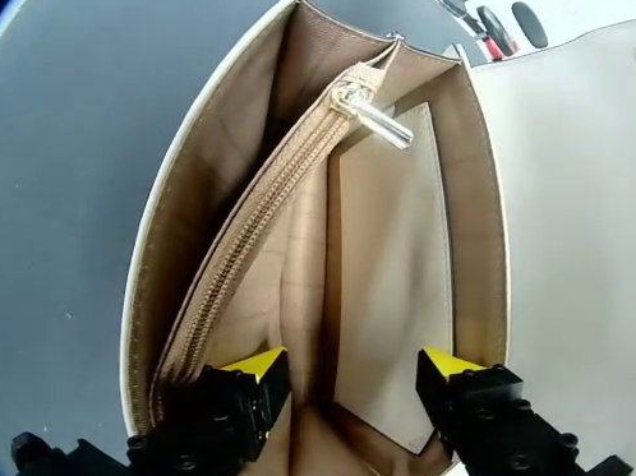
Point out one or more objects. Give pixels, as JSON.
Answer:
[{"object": "open bag", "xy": [316, 253]}]

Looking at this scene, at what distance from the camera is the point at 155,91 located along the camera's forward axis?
0.132 metres

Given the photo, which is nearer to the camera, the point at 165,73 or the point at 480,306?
the point at 480,306

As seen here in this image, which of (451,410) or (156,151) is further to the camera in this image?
(156,151)

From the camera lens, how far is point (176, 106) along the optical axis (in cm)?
14.0

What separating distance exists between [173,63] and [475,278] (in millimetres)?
216

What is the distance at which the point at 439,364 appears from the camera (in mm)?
81

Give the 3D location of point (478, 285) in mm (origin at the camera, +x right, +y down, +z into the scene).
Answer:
(61, 18, 90)

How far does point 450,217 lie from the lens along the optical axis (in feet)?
0.351

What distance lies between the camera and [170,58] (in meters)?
0.134

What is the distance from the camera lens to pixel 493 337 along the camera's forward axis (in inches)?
3.13

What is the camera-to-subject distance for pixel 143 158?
131mm

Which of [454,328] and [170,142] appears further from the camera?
[170,142]

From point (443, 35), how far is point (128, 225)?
0.467 metres

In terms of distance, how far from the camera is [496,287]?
0.083 meters

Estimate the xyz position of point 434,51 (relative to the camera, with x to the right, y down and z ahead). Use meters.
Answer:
(0.150, -0.261, 0.282)

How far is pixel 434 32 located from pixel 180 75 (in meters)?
0.361

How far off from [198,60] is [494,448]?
239 mm
